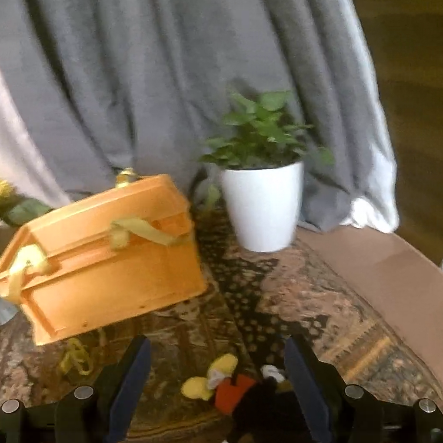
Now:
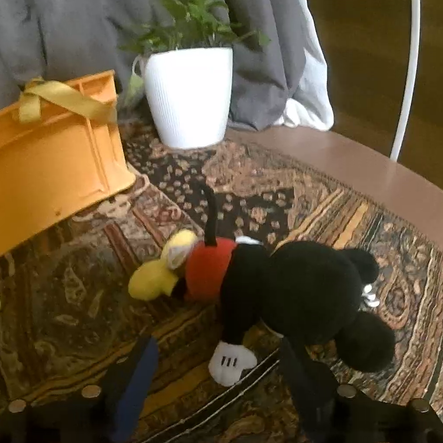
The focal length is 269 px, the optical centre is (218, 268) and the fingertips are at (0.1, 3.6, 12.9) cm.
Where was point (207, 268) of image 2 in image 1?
[228, 396]
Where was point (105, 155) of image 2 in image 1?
[181, 270]
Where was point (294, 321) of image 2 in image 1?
[271, 442]
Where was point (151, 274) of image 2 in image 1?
[197, 386]
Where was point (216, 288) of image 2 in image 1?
[231, 409]
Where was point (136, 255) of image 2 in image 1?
[193, 360]
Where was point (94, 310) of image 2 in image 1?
[158, 394]
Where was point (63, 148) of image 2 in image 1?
[147, 264]
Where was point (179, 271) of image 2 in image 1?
[212, 391]
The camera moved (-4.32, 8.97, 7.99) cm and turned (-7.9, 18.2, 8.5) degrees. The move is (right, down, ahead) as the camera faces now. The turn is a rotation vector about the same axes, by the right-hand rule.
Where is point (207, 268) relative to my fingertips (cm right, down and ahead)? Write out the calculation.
In image 1: (228, 396)
Lens distortion: too large to triangulate
Depth ≈ 15.0 cm
Right of the camera = (x - centre x) × depth / focal length = (207 - 218) × 15.0 / 269 = -0.6 cm
Down from the camera = (y - centre y) × depth / focal length = (268 - 268) × 15.0 / 269 = 0.0 cm
From the fingertips = (right, down, depth) - fingertips = (-0.6, 0.0, 15.0) - (0.1, 3.6, 12.9) = (-0.7, -3.6, 2.1) cm
Between the fingers? no
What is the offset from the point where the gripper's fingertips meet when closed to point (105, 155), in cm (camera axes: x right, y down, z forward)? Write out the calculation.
In image 1: (181, 270)
Lens distortion: too large to triangulate
Depth ≈ 25.2 cm
Right of the camera ≈ -12.1 cm
Down from the camera ≈ -12.1 cm
From the fingertips = (right, down, depth) - fingertips = (-12.1, -12.1, 25.2) - (0.1, 3.6, 12.9) = (-12.2, -15.7, 12.3) cm
Between the fingers? no
